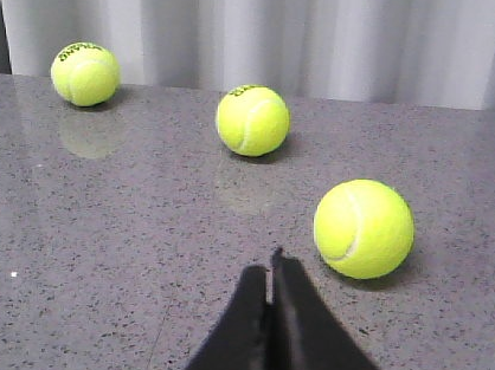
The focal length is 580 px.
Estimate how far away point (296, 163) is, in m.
0.538
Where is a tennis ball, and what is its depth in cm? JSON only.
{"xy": [362, 219], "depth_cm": 36.8}
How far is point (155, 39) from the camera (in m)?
0.669
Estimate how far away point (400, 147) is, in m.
0.581
